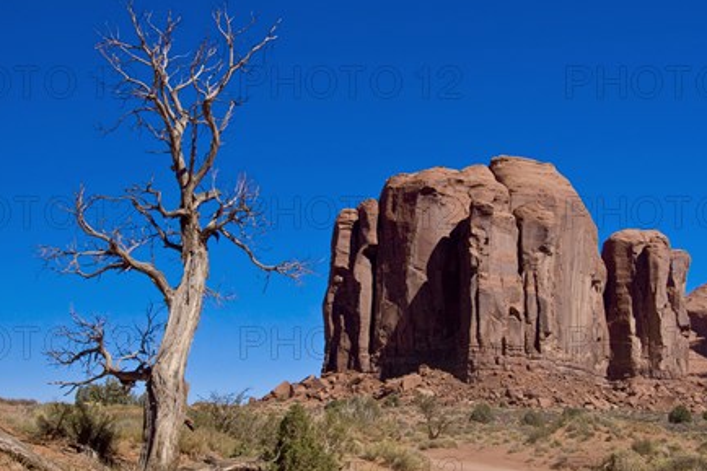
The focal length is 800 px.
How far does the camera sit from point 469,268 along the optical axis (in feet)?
225

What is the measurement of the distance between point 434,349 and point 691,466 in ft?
177

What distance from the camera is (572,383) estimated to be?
224ft

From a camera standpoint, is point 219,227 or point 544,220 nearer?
point 219,227

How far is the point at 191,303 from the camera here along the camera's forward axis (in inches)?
561

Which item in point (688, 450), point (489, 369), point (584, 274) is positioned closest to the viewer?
point (688, 450)

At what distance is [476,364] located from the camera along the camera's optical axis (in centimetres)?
6594

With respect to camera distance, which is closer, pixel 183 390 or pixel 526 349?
pixel 183 390

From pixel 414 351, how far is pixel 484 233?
42.9ft

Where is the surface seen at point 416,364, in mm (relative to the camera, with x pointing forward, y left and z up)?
(72493, -5738, -11759)

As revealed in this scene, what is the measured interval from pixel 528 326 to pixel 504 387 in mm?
8601

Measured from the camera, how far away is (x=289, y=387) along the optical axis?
72162 millimetres

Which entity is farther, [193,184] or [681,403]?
[681,403]

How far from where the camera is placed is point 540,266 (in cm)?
7203

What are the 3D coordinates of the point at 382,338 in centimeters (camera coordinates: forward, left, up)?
(7523, -271, -970)

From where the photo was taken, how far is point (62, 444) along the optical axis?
47.9ft

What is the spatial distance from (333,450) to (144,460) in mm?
3030

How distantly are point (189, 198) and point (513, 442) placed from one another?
27.2m

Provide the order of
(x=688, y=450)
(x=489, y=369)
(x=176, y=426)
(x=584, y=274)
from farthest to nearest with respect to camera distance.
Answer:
(x=584, y=274) > (x=489, y=369) > (x=688, y=450) > (x=176, y=426)

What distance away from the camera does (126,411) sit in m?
24.7

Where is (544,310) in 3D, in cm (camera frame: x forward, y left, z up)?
(7115, -1728, -677)

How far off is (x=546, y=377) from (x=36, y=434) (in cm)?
5770

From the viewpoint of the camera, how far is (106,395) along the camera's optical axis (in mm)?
31107
